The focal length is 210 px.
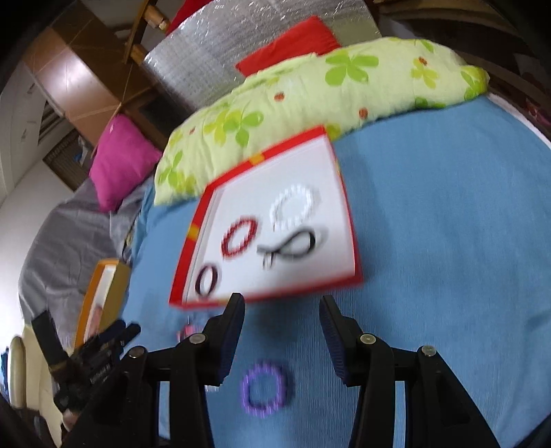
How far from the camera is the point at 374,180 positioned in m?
0.235

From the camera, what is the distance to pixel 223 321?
94 millimetres

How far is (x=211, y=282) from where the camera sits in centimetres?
27.9

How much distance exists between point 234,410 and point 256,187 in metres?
0.325

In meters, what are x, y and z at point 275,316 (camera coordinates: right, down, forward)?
(-0.004, 0.076, 0.210)

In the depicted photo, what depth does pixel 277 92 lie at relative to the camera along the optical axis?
30.9 centimetres

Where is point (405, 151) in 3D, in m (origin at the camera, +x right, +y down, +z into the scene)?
(0.172, -0.124, 0.231)

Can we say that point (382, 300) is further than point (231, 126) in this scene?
No

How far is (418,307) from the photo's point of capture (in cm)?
14.1

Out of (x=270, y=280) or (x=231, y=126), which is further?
(x=231, y=126)

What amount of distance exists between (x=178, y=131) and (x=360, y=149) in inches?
19.58

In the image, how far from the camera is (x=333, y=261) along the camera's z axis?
0.206m

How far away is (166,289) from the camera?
0.352 metres

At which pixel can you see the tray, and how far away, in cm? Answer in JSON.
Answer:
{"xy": [292, 144], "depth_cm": 34.0}

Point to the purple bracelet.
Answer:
[265,388]

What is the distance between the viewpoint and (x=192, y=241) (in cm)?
35.1

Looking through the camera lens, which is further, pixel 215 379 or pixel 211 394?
pixel 211 394

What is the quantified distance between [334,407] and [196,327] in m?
0.207

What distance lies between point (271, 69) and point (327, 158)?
0.517 meters
